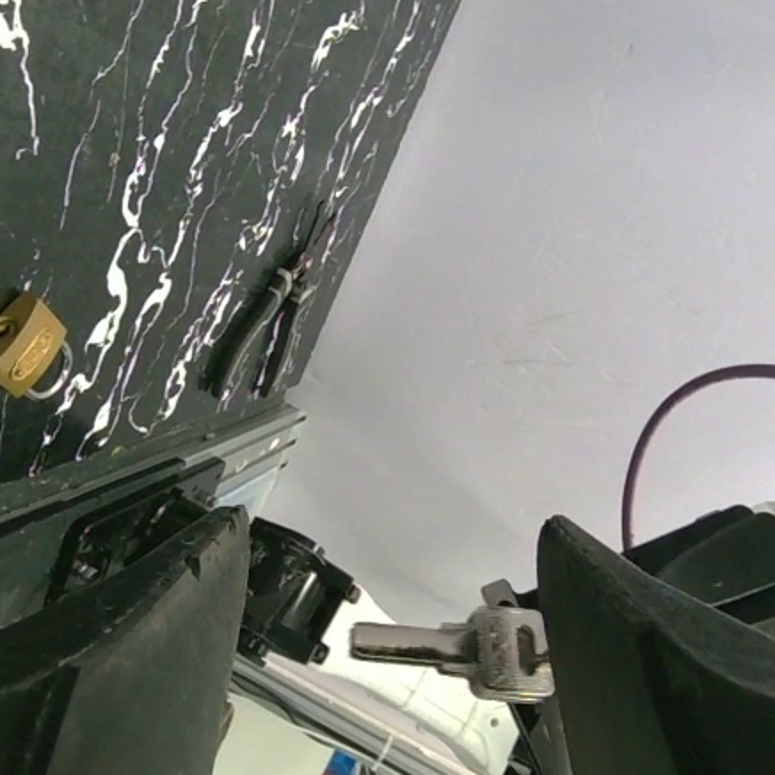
Q: Numbering the items starting from the image's left edge, which gets number 1, the padlock or the silver key at pixel <461, 649>?
A: the padlock
Q: Would a student be correct in claiming the camera is closer to the silver key at pixel <461, 649> than to the padlock?
A: yes
Q: For an arm entering from the right edge of the camera's view, which of the padlock or the silver key at pixel <461, 649> is first in line?
A: the silver key
Q: Suppose a leash fixed at the camera lets a toy go as far as the silver key at pixel <461, 649> at most. Could the toy get to the padlock?
A: no
Q: Reading the image line by line, starting at the top like a page of text, which of the padlock or the silver key at pixel <461, 649> comes later?
A: the silver key
